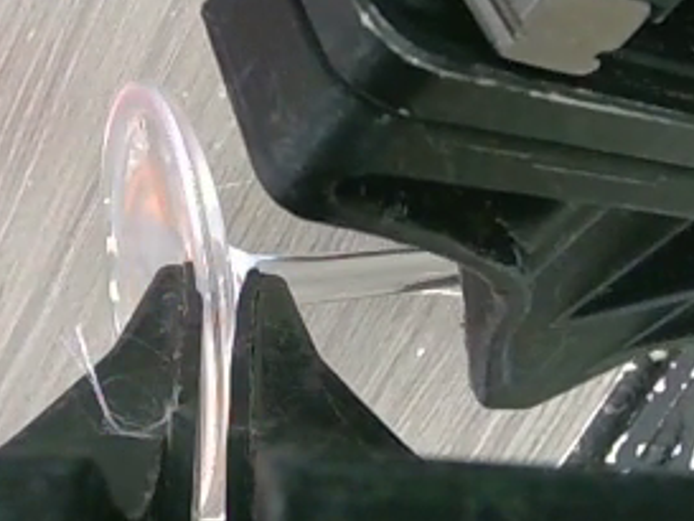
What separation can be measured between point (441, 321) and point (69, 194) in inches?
6.87

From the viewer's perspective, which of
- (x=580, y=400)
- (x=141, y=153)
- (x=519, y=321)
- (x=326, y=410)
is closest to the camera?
(x=326, y=410)

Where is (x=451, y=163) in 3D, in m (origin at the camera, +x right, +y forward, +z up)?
(0.007, 0.071, 0.007)

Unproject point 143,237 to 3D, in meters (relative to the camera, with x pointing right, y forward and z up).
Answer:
(-0.035, 0.169, 0.004)

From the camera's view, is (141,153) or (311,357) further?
(141,153)

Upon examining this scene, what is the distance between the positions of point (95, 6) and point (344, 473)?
1.395ft

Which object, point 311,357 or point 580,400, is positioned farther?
point 580,400

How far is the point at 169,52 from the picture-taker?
16.65 inches

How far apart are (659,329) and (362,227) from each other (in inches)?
3.49

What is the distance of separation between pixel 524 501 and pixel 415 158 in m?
0.037

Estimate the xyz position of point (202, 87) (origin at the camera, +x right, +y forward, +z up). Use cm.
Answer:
(-6.3, 42.2, 7.5)

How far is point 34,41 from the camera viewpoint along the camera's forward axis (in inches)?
17.24

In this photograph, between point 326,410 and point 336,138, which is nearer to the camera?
point 336,138

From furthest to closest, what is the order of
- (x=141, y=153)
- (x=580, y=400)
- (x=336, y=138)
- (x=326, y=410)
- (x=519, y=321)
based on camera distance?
(x=580, y=400) → (x=141, y=153) → (x=519, y=321) → (x=326, y=410) → (x=336, y=138)

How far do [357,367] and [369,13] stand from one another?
36.4 centimetres

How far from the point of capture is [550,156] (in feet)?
0.246

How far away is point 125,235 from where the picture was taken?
17.4 cm

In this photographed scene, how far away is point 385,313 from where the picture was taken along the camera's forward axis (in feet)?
1.361

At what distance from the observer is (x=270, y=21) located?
7.1 centimetres

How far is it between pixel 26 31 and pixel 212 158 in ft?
0.356

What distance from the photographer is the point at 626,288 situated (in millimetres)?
139

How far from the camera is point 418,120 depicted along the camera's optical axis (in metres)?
0.066

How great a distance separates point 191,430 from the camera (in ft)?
0.287
